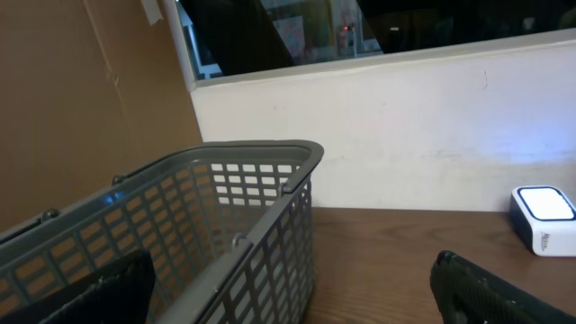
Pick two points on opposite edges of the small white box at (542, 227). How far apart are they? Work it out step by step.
Physical size ≈ 14.0 cm
Endpoints: (542, 185), (542, 255)
Size in the image = 255 - 185 = 70 px
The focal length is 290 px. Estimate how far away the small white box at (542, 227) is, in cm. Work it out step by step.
Distance = focal length · physical size / size in the image = 290 · 14.0 / 70 = 58.0 cm
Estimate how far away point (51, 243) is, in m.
0.342
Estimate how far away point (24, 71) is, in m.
0.441
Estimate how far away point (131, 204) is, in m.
0.444
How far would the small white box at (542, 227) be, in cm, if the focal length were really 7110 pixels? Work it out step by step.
Distance = focal length · physical size / size in the image = 7110 · 14.0 / 70 = 1422.0 cm
